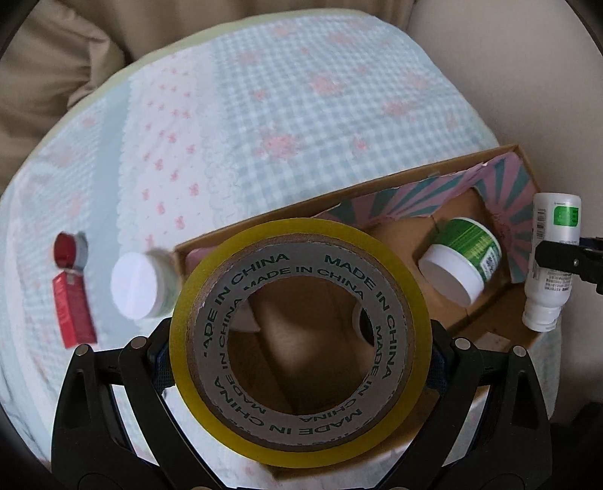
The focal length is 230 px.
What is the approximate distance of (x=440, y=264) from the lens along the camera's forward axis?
158mm

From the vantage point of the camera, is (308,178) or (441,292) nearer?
(441,292)

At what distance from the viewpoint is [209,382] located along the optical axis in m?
0.066

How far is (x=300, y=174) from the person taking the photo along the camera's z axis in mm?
229

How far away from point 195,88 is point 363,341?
0.394m

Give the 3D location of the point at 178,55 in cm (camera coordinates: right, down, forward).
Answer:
(-24.4, -35.7, 30.9)

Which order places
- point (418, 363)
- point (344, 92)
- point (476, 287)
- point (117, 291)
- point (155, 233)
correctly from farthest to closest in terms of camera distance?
point (344, 92)
point (155, 233)
point (117, 291)
point (476, 287)
point (418, 363)

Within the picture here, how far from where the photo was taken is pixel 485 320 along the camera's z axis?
0.565ft

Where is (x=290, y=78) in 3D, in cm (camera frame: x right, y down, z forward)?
(-1.5, -21.8, 27.1)

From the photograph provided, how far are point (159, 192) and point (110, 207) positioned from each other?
3.66 inches

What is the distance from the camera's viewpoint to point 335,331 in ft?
0.613

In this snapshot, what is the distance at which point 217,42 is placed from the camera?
31.2cm

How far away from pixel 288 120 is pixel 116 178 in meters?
0.253

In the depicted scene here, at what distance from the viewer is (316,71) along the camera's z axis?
0.898 feet

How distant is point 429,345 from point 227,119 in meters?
0.298

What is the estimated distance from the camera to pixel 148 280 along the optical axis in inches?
7.15

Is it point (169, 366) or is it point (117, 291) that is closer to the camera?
point (169, 366)
